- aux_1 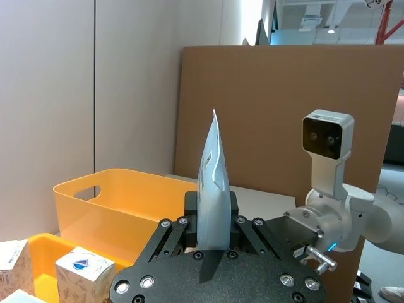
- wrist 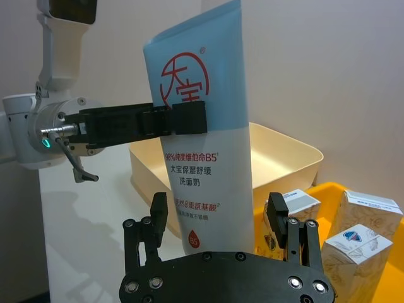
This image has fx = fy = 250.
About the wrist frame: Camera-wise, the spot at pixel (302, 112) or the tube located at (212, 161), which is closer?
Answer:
The tube located at (212, 161)
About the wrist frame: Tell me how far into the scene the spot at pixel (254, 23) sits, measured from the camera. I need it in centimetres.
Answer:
60.6 centimeters
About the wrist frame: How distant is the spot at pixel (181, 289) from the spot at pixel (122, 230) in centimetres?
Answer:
29.8 centimeters
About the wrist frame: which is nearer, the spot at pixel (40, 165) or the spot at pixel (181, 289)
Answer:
The spot at pixel (181, 289)
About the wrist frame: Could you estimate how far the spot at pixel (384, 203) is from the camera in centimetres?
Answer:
30.5 centimeters
